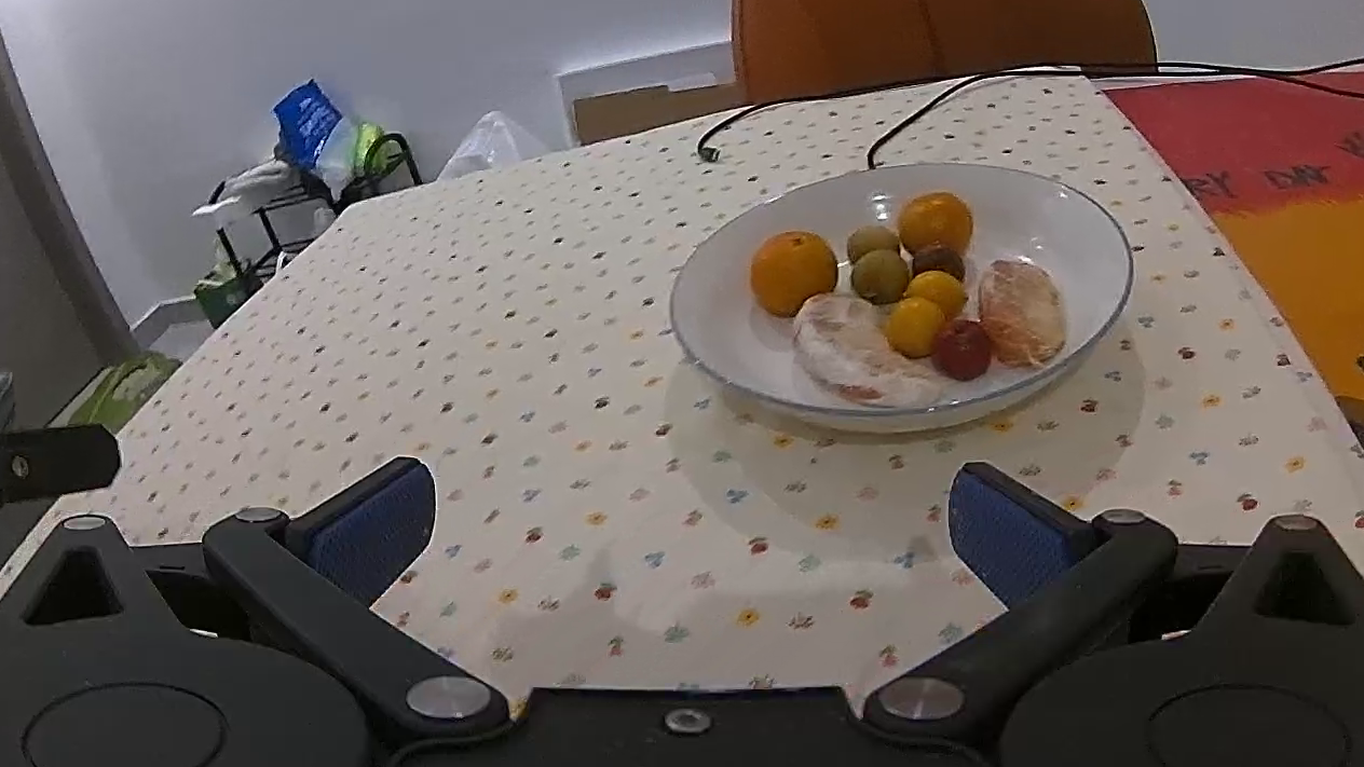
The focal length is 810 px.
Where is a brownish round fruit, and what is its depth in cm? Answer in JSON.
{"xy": [793, 269], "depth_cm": 37.2}
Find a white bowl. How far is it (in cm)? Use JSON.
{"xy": [1039, 220], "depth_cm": 36.6}
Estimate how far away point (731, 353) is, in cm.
35.1
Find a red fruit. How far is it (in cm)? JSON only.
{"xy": [962, 346], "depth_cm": 30.9}
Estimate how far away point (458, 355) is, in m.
0.443
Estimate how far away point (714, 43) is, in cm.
181.0
